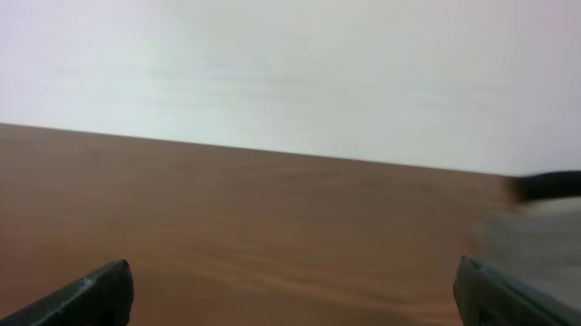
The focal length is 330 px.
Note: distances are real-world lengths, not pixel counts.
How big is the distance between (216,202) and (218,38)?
294 millimetres

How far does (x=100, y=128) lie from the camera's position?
2.414 feet

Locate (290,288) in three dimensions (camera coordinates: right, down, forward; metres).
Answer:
(0.000, 0.128, 0.333)

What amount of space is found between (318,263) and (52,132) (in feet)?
2.416

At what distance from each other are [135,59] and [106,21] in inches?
3.38

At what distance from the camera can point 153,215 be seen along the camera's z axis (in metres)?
0.450

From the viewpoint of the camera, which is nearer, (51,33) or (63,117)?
(51,33)

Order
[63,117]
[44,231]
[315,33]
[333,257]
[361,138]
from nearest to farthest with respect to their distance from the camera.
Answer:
1. [333,257]
2. [44,231]
3. [315,33]
4. [361,138]
5. [63,117]

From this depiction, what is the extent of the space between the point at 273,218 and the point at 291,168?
150 mm

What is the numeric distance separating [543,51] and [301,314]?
1.587ft

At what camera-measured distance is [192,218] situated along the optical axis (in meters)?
0.444

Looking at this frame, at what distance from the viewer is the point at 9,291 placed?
0.334 meters

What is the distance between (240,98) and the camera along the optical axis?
61.0 centimetres

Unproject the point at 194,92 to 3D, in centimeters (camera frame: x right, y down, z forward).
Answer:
(-18.5, -13.6, 63.2)

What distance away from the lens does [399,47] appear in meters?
0.505

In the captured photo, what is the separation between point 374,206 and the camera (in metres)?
0.463

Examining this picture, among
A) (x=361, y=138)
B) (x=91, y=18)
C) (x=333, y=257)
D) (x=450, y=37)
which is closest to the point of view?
(x=333, y=257)

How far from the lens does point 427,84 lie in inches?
20.19

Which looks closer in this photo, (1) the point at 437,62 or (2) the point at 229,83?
(1) the point at 437,62

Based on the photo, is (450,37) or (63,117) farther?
(63,117)

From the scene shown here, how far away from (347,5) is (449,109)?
229 millimetres

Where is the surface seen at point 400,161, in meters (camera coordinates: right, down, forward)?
(0.193, -0.002, 0.574)

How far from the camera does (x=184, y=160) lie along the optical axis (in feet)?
1.988
